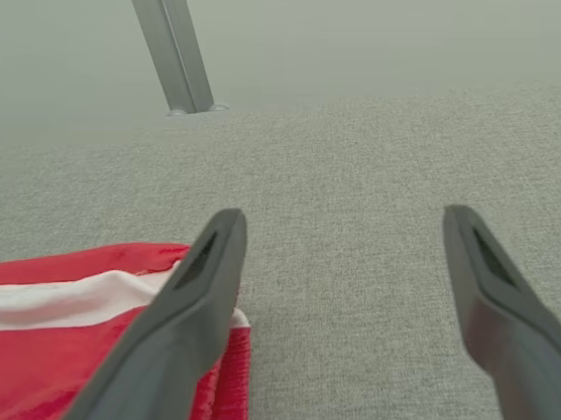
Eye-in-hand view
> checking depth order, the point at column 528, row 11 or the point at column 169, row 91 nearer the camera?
the point at column 528, row 11
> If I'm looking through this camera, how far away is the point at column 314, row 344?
22.0 cm
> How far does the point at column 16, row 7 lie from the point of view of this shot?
71.7 cm
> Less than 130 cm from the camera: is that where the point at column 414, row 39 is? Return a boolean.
true
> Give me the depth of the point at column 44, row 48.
75.1 cm
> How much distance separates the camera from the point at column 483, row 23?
66.4 cm
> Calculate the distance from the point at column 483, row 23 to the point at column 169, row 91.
47.6 cm
